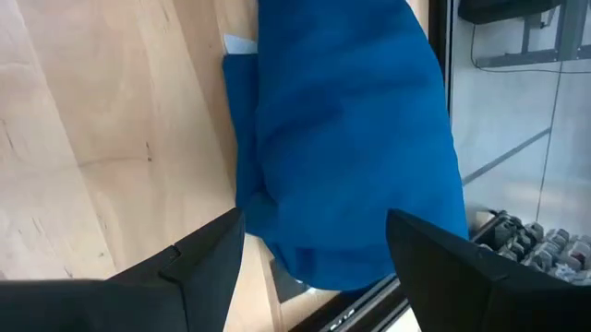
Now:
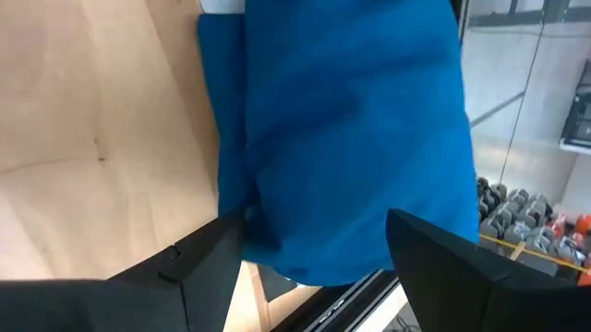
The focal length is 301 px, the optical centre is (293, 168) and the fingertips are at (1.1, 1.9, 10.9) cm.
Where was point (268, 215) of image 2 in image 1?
[273, 200]
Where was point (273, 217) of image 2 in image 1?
[278, 199]
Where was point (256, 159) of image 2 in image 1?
[263, 153]
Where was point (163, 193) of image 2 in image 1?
[194, 190]
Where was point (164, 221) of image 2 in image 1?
[193, 211]
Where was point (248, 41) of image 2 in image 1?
[260, 71]
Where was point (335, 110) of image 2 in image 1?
[325, 117]
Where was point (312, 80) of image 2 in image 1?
[308, 96]
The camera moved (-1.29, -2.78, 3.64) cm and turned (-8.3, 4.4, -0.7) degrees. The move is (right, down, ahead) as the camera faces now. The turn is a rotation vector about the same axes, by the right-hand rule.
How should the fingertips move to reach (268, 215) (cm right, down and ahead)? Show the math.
In image 1: (273, 200)
Lens distortion: small
With the camera's turn undone = (273, 200) rotated by (8.3, -4.4, 0.7) degrees = (250, 156)
Disparity in y = 156 − 215 = -59 px
Pixels from centre = 156 − 168 = -12 px
Depth = (focal length × move down − pixels from centre × move ahead) / disparity = (301 × (-2.78) − (-12) × 3.64) / (-59) = (-836.78 − (-43.68)) / (-59) = -793.1 / (-59) = 13.4 cm
Right of the camera = (x − centre x) × depth / focal length = (268 − 293) × 13.4 / 301 = -1.1 cm
Down from the camera = (y − centre y) × depth / focal length = (215 − 168) × 13.4 / 301 = 2.1 cm
Offset = (right, down, depth) − fingertips = (-1.1, 2.1, 13.4) − (1.1, 1.9, 10.9) = (-2.2, 0.2, 2.5) cm
If I closed now, would that point be between the fingertips? no
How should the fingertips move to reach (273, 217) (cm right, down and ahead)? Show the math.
In image 1: (278, 199)
Lens distortion: small
With the camera's turn undone = (278, 199) rotated by (8.3, -4.4, 0.7) degrees = (255, 155)
Disparity in y = 155 − 217 = -62 px
Pixels from centre = 155 − 168 = -13 px
Depth = (focal length × move down − pixels from centre × move ahead) / disparity = (301 × (-2.78) − (-13) × 3.64) / (-62) = (-836.78 − (-47.32)) / (-62) = -789.46 / (-62) = 12.7 cm
Right of the camera = (x − centre x) × depth / focal length = (273 − 293) × 12.7 / 301 = -0.8 cm
Down from the camera = (y − centre y) × depth / focal length = (217 − 168) × 12.7 / 301 = 2.1 cm
Offset = (right, down, depth) − fingertips = (-0.8, 2.1, 12.7) − (1.1, 1.9, 10.9) = (-1.9, 0.2, 1.8) cm
If I closed now, would that point be between the fingertips? no
